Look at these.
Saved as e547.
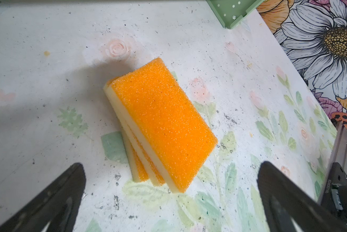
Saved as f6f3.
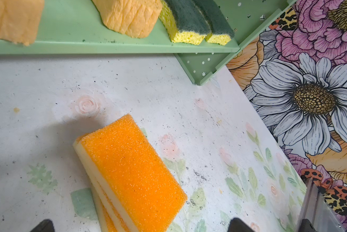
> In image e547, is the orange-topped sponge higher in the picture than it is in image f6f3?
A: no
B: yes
B
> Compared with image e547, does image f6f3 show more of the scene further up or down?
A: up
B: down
A
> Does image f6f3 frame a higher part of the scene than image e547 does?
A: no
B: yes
B
